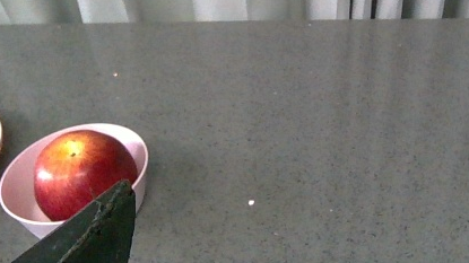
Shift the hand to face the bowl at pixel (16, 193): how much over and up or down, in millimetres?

239 millimeters left, then 198 millimeters down

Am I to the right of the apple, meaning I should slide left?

yes

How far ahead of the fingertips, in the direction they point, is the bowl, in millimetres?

212 millimeters

